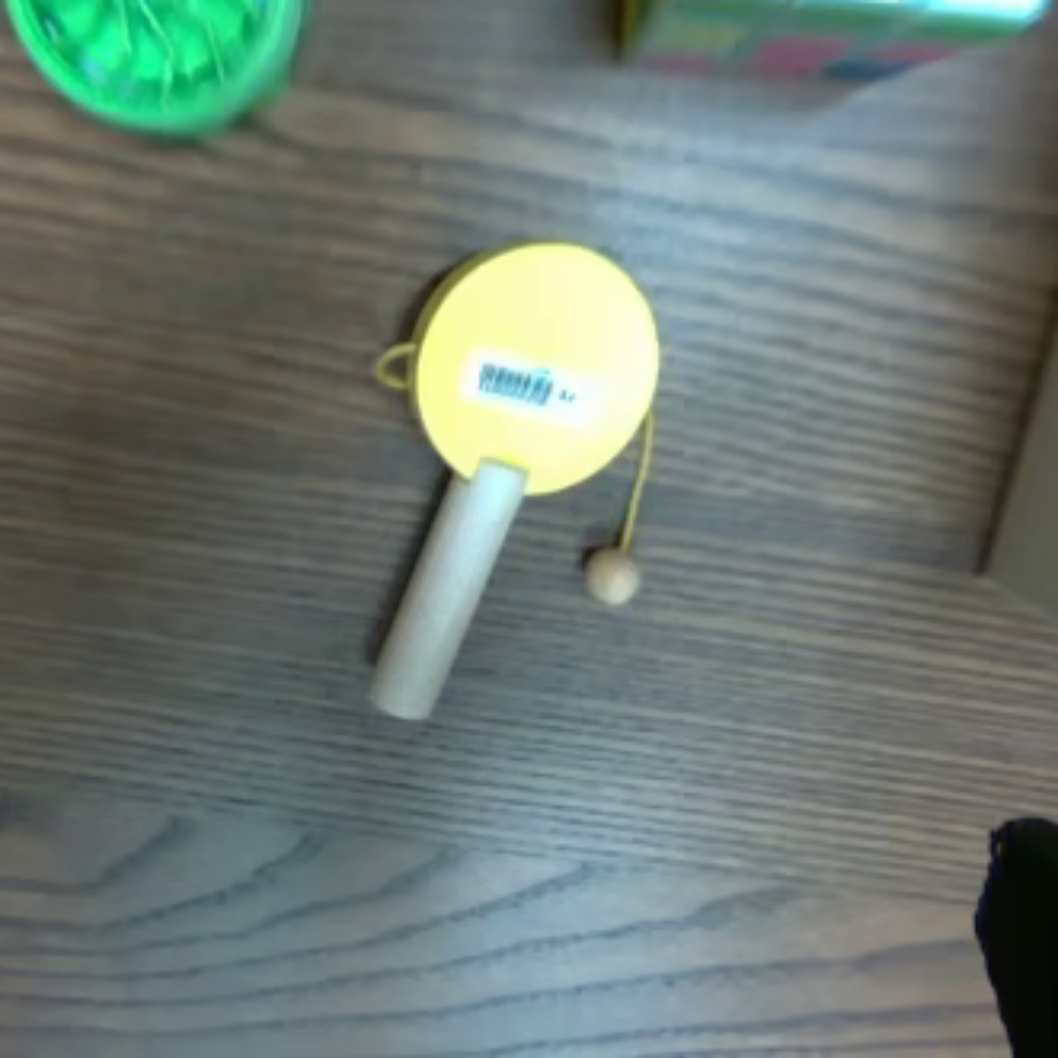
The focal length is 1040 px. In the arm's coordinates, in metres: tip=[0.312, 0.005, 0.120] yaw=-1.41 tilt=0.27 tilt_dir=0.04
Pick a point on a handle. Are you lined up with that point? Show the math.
Handle: pixel (484, 500)
Going straight down, the gripper lands at: (461, 543)
Error right in the image: about 0.005 m
Error up in the image: about 0.009 m
Image right, in the arm's axes = (cos(yaw), sin(yaw)) = (cos(-1.41), sin(-1.41)) = (0.160, -0.987)
Image up, in the arm's axes = (-sin(yaw), cos(yaw)) = (0.987, 0.160)
Move = error right * image right + error up * image up = 0.005 * (0.160, -0.987) + 0.009 * (0.987, 0.160) = (0.010, -0.003) m
Target = tip + move = (0.312, 0.005) + (0.010, -0.003) = (0.322, 0.002) m
Length of the move = sqrt(0.010^2 + (-0.003)^2) = 0.010 m
Lined up (within 0.02 m)? 0.010 < 0.02, so yes
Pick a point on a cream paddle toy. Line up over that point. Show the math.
Cream paddle toy: pixel (532, 353)
Going straight down, the gripper lands at: (461, 543)
Error right in the image: about 0.013 m
Error up in the image: about 0.038 m
Image right, in the arm's axes = (cos(yaw), sin(yaw)) = (cos(-1.41), sin(-1.41)) = (0.160, -0.987)
Image up, in the arm's axes = (-sin(yaw), cos(yaw)) = (0.987, 0.160)
Move = error right * image right + error up * image up = 0.013 * (0.160, -0.987) + 0.038 * (0.987, 0.160) = (0.040, -0.007) m
Target = tip + move = (0.312, 0.005) + (0.040, -0.007) = (0.352, -0.002) m
Length of the move = sqrt(0.040^2 + (-0.007)^2) = 0.041 m
Lined up to begin with (within 0.02 m)? 0.041 >= 0.02, so no
